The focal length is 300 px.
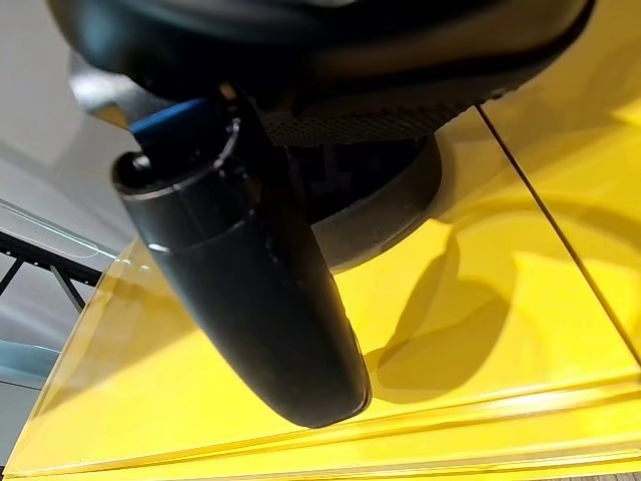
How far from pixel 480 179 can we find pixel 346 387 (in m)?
0.13

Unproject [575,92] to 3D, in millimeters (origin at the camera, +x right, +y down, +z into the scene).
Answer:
(126, -77, 147)

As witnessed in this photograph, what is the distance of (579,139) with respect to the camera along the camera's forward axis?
13.3cm

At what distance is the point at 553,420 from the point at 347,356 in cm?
7.2

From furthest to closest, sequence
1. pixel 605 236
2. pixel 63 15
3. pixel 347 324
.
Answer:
pixel 605 236 → pixel 347 324 → pixel 63 15

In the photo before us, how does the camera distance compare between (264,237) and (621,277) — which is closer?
(264,237)

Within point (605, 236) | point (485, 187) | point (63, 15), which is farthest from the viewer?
point (485, 187)

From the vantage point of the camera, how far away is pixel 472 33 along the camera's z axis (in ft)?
0.16

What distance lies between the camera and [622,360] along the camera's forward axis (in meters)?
0.09

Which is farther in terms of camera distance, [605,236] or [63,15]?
[605,236]

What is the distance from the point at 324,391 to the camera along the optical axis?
73 millimetres

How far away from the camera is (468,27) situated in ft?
0.15

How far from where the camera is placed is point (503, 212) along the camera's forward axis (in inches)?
5.33

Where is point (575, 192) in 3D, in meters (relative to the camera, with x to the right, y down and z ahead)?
(0.103, -0.023, 0.121)

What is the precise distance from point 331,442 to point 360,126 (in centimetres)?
12.4

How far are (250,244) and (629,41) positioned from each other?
210 millimetres

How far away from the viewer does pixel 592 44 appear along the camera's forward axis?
155 millimetres

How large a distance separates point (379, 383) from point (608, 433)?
0.235 ft

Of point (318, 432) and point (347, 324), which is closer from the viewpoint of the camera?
point (347, 324)

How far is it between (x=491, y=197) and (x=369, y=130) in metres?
0.10

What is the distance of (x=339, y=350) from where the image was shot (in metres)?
0.07

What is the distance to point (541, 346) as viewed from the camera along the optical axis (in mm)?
100

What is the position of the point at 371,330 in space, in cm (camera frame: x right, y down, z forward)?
(2.5, 3.9, 14.4)
